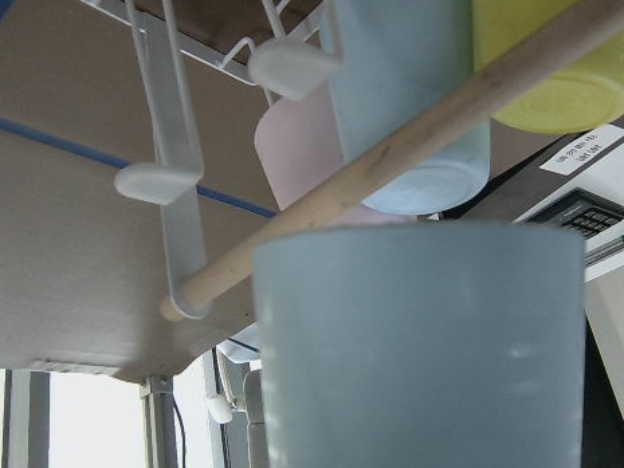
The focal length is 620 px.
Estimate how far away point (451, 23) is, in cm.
24.5
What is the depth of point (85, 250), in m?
0.529
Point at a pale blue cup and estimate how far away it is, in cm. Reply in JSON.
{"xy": [403, 15], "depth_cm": 24.4}
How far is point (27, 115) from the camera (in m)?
0.383
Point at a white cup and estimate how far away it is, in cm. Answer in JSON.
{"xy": [424, 343], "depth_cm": 9.8}
